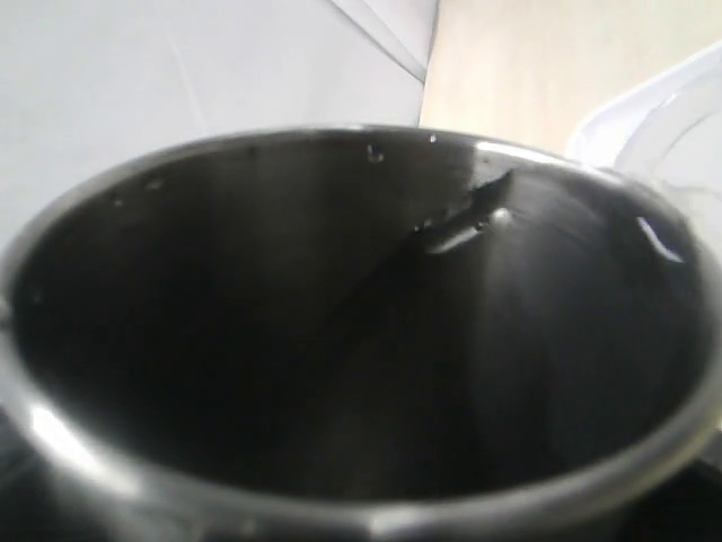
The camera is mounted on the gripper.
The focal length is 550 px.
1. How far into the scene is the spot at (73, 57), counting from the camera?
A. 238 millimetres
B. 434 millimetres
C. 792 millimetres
B
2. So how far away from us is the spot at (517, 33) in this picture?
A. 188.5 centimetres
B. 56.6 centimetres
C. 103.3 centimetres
B
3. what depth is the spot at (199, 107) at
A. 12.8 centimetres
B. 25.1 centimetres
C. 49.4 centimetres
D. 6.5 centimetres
C
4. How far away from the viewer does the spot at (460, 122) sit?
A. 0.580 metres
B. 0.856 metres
A
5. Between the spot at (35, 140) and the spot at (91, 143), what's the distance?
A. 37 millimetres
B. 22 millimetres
A
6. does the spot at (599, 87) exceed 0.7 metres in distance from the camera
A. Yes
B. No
B
